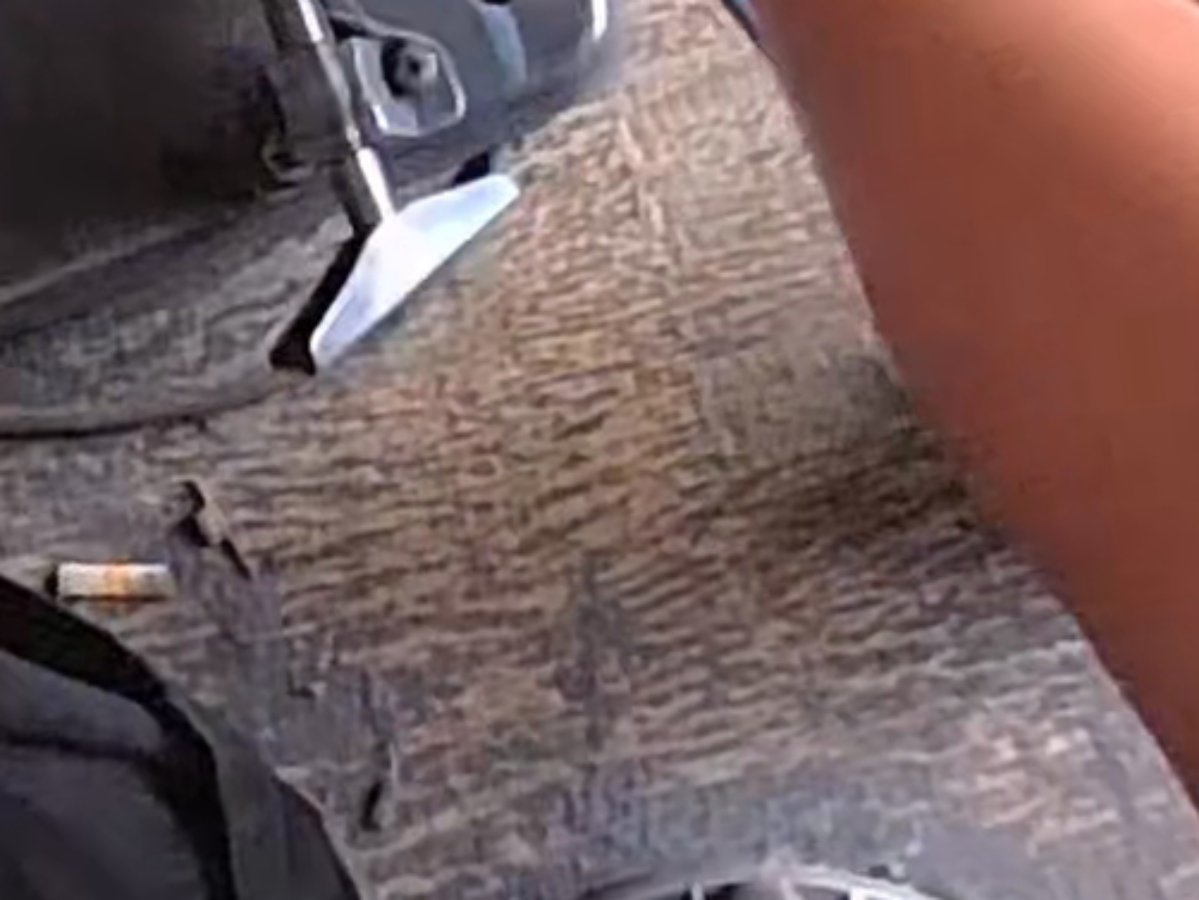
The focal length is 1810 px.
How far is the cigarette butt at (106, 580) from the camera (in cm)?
66.7
